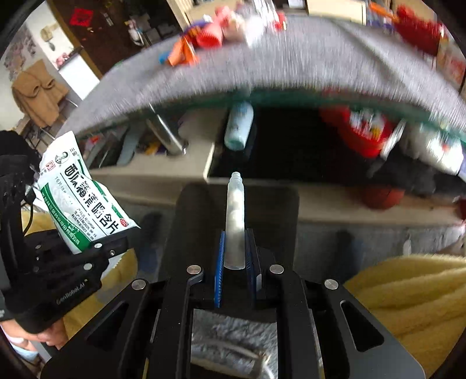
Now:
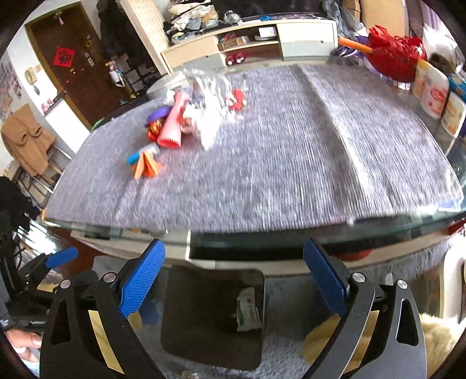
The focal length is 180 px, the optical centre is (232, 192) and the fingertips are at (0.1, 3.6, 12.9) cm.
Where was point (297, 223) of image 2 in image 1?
[355, 85]
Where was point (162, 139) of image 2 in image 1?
[202, 36]
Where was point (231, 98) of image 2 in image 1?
[275, 17]
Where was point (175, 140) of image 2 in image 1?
[217, 36]
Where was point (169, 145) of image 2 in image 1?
[208, 43]
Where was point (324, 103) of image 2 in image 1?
[359, 36]
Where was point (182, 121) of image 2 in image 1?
[225, 26]
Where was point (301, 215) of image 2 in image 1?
[358, 82]
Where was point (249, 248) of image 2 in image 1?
[307, 102]
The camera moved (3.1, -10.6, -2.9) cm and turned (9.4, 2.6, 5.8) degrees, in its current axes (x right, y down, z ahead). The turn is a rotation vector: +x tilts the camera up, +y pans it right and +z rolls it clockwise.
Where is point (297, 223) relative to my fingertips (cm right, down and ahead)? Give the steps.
In image 1: (355, 85)
Lens distortion: too large to triangulate
Depth ≈ 15.0 cm
Right of the camera ≈ 5.8 cm
Down from the camera ≈ 2.8 cm
Offset = (right, down, depth) - fingertips = (5.8, 2.8, 15.0) - (0.1, 3.6, 12.9) = (5.7, -0.8, 2.1) cm
Between the fingers? no
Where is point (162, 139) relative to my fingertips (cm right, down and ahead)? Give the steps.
In image 1: (202, 36)
Lens distortion: too large to triangulate
Depth ≈ 24.2 cm
Right of the camera ≈ -10.3 cm
Down from the camera ≈ -7.7 cm
Offset = (right, down, depth) - fingertips = (-10.3, -7.7, 24.2) - (0.1, 3.6, 12.9) = (-10.4, -11.3, 11.3) cm
Between the fingers? no
